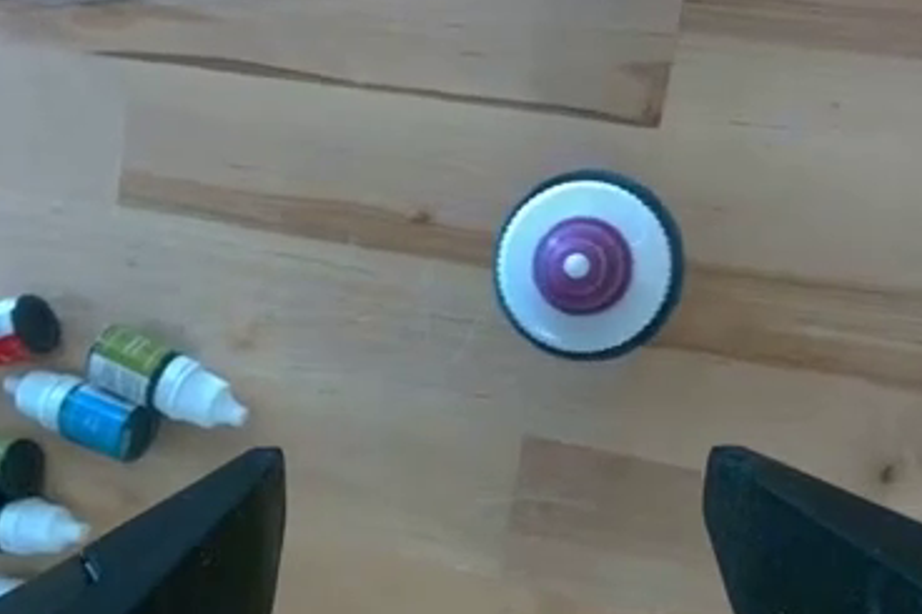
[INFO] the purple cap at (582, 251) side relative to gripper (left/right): right
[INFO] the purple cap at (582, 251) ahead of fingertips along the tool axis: 1.0 inches
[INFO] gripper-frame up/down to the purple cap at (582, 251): up: 1.1 inches
